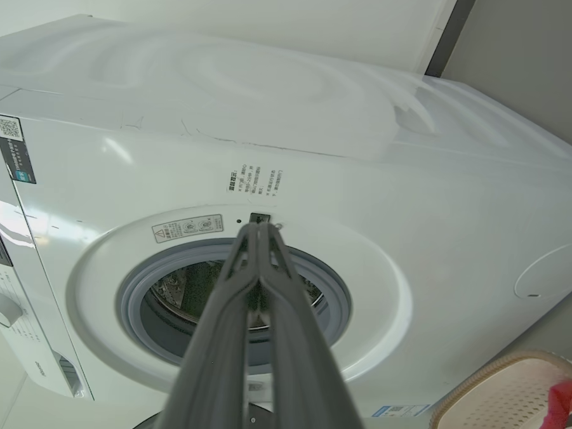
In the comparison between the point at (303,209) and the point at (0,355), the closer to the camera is the point at (303,209).
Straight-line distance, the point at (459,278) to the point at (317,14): 0.660 m.
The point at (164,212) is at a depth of 0.305 m.
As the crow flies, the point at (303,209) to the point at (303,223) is 0.039 m.
